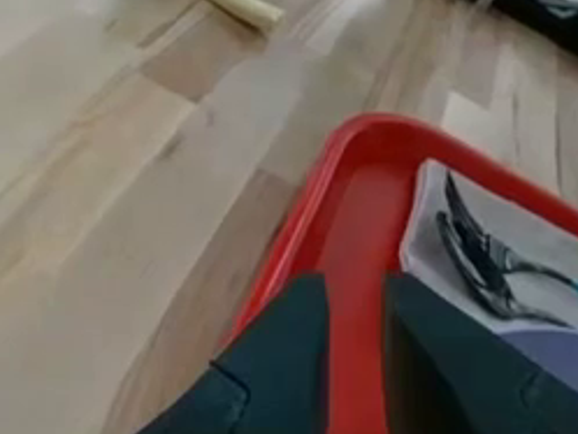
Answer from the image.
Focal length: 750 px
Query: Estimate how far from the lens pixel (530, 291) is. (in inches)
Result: It's about 15.6 in away.
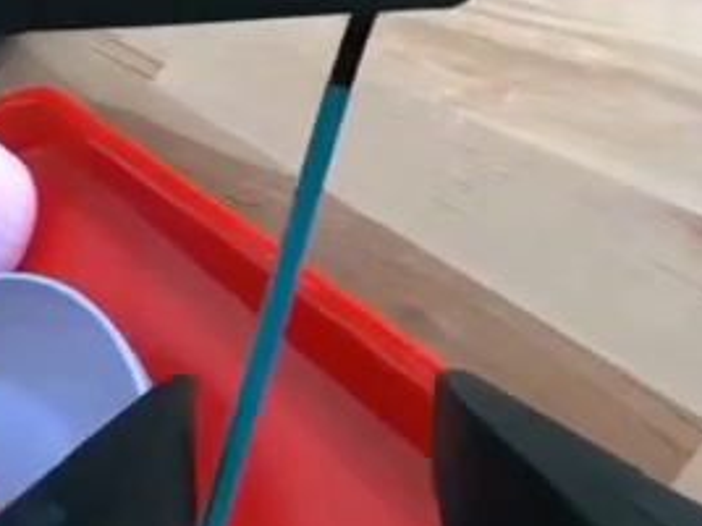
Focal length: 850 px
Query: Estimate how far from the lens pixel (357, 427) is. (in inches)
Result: It's about 9.7 in away.
